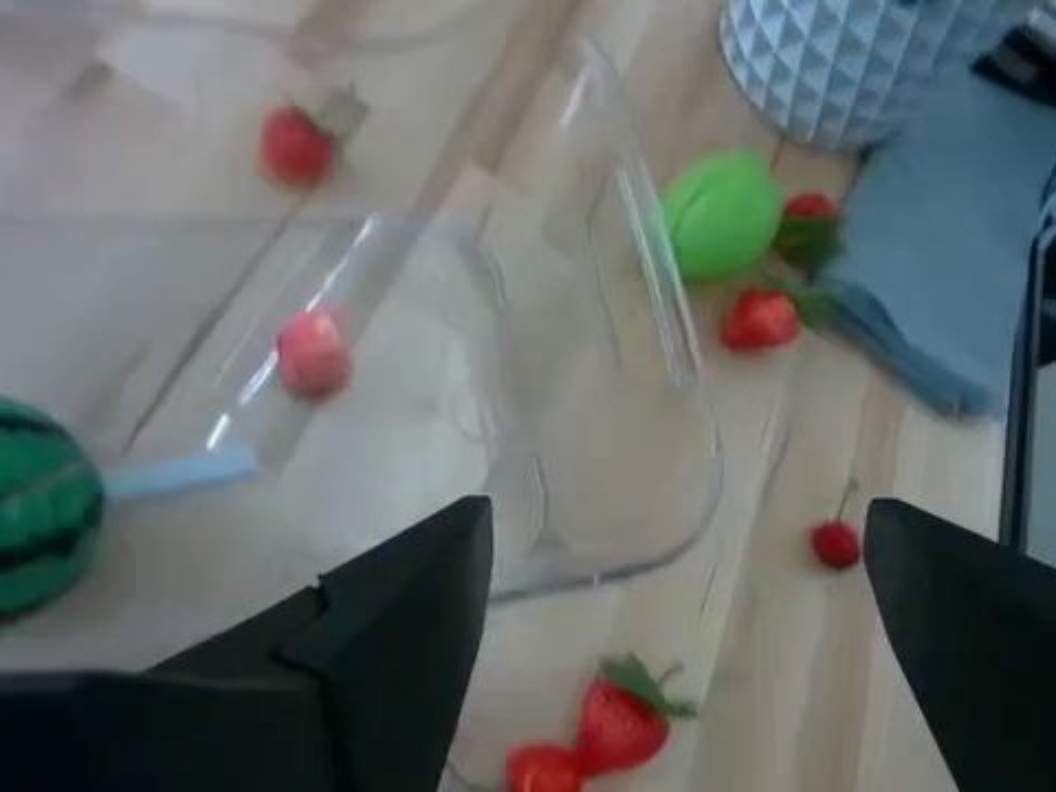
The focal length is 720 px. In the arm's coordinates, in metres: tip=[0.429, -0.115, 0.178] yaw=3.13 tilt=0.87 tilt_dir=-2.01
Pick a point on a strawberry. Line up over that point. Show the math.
Strawberry: pixel (628, 711)
Spot straight below the gripper: (436, 634)
Gap right in the image ≈ 0.060 m
Gap up in the image ≈ -0.024 m
Image right, in the arm's axes = (cos(yaw), sin(yaw)) = (cos(3.13), sin(3.13)) = (-1.000, 0.012)
Image up, in the arm's axes = (-sin(yaw), cos(yaw)) = (-0.012, -1.000)
Move = gap right · image right + gap up · image up = 0.060 · (-1.000, 0.012) + (-0.024) · (-0.012, -1.000) = (-0.060, 0.025) m
Target = tip + move = (0.429, -0.115) + (-0.060, 0.025) = (0.369, -0.090) m
Distance to move = √((-0.060)² + 0.025²) = 0.065 m
Already lined up (within 0.02 m)? 0.065 ≥ 0.02, so no
